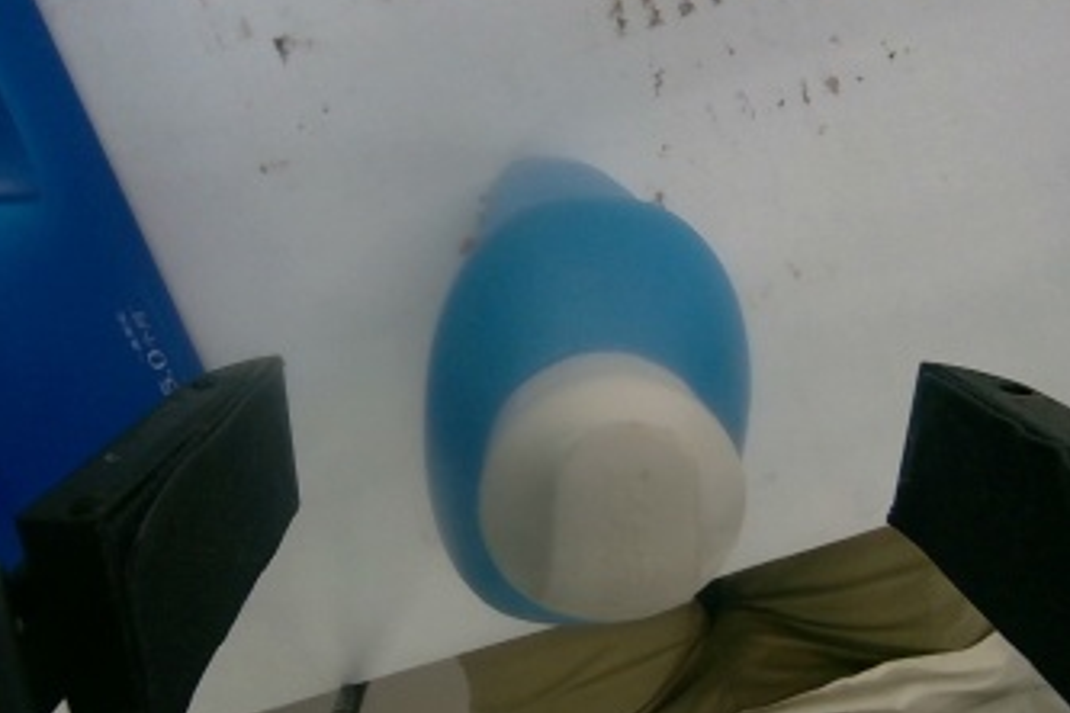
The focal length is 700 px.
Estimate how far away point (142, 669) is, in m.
0.064
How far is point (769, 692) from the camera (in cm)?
44.9
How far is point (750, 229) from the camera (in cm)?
26.4
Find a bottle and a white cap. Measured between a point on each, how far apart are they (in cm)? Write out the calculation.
Bottle: pixel (586, 403), depth ≈ 8.1 cm
White cap: pixel (612, 476), depth ≈ 7.8 cm
Offset in the image plane ≈ 0.8 cm
Depth offset = 8.1 − 7.8 = 0.3 cm
Straight-line distance = √(offset in the image plane² + depth offset²) = √(0.8² + 0.3²) = 0.9 cm
